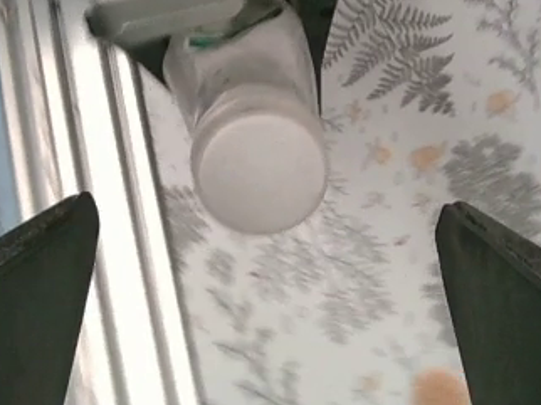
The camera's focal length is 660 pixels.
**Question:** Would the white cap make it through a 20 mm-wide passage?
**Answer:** Nope.

